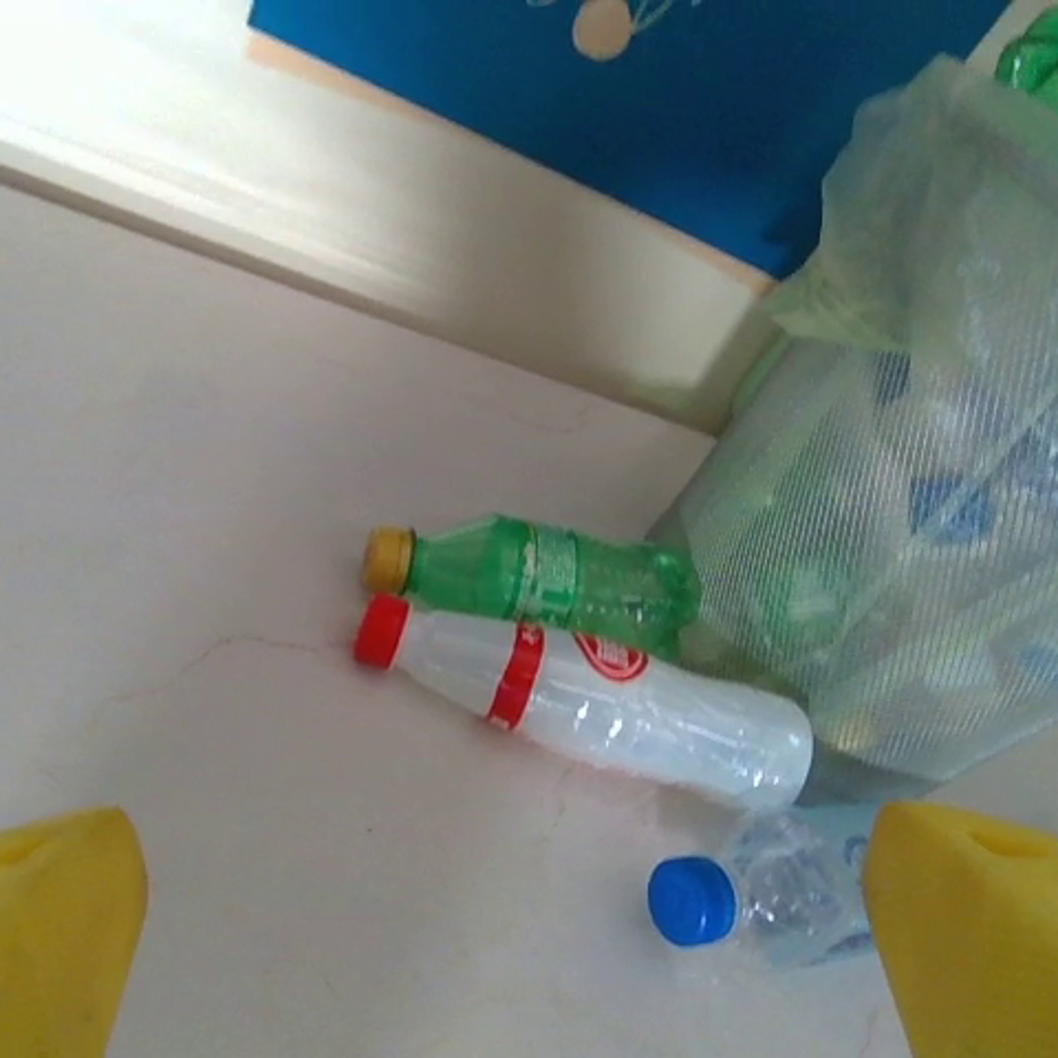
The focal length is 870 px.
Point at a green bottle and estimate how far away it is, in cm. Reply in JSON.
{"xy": [503, 567], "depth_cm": 38.8}
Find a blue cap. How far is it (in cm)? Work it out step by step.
Pixel: (691, 891)
Edge pixels: (648, 907), (735, 893)
Apparent size = sqrt((735 - 648)**2 + (907 - 893)**2) = 88 px
True size ~ 3.4 cm
Depth = focal length * true size / apparent size = 870 * 3.4 / 88 = 33.6 cm
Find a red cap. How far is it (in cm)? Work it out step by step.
Pixel: (386, 616)
Edge pixels: (369, 666), (393, 595)
Apparent size = sqrt((393 - 369)**2 + (666 - 595)**2) = 75 px
True size ~ 3.1 cm
Depth = focal length * true size / apparent size = 870 * 3.1 / 75 = 36.0 cm
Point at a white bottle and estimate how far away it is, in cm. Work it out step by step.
Pixel: (587, 695)
Edge pixels: (363, 626), (808, 769)
Apparent size = sqrt((808 - 363)**2 + (769 - 626)**2) = 467 px
True size ~ 20.2 cm
Depth = focal length * true size / apparent size = 870 * 20.2 / 467 = 37.6 cm
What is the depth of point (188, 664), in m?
0.33
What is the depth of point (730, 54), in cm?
53.3
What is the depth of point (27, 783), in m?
0.28
